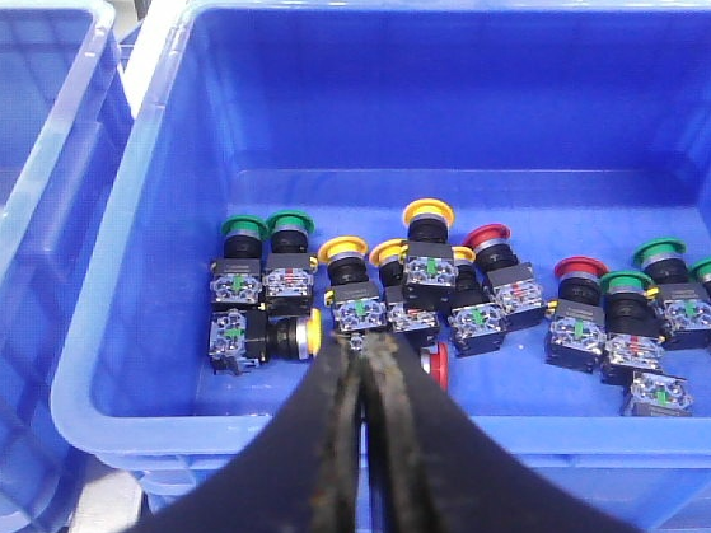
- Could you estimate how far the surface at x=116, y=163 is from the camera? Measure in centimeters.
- It's about 41.8 cm away.
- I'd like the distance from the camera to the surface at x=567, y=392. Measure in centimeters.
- That's 42.8 cm.
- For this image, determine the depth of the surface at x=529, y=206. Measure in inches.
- About 20.9 in from the camera.
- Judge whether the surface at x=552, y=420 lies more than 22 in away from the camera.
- No.
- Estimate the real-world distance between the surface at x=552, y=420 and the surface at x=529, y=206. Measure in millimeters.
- That's roughly 310 mm.
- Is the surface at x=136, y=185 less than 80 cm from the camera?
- Yes.
